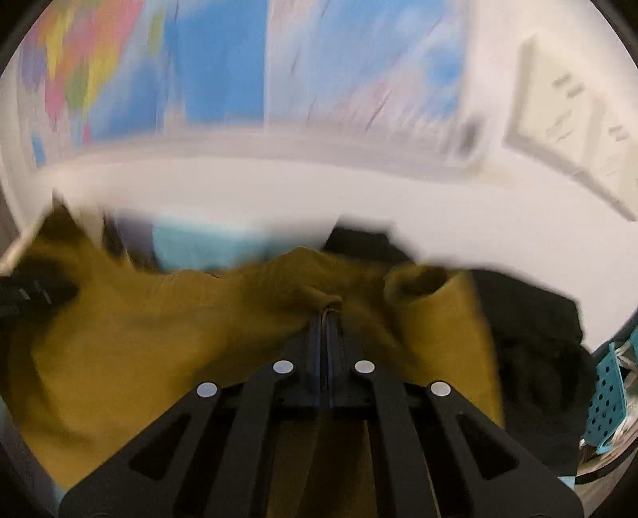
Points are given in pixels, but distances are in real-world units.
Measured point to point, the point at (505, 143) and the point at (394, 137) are 8.8 centimeters apart.
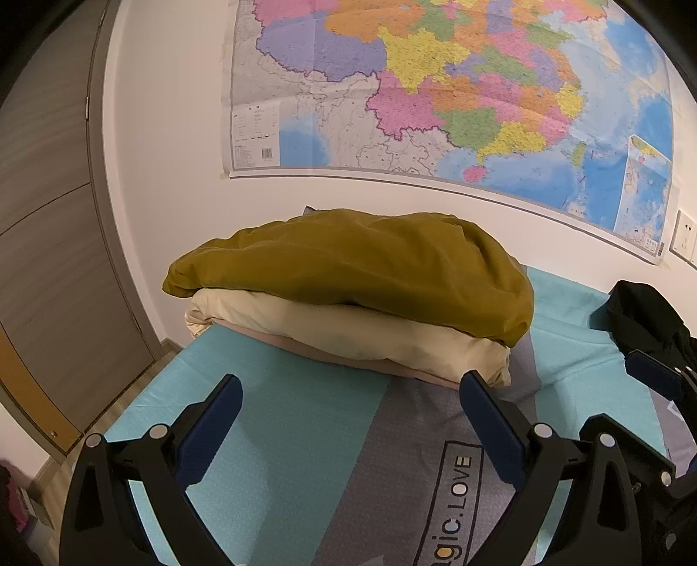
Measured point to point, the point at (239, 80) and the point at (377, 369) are 62.7 centimeters apart.
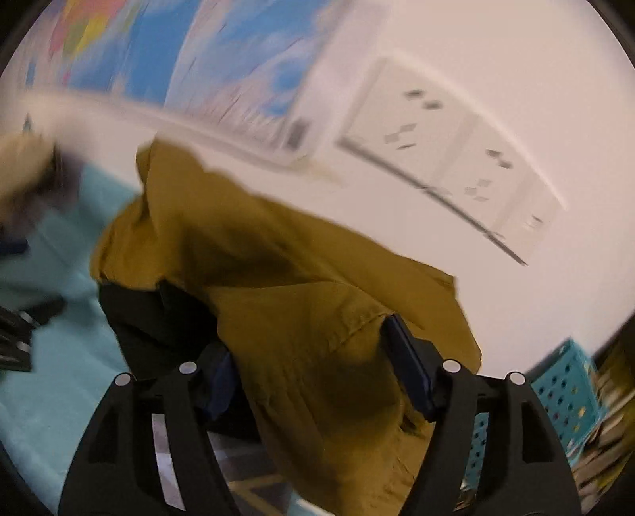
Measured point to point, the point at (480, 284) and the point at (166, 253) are 32.8 centimeters apart.
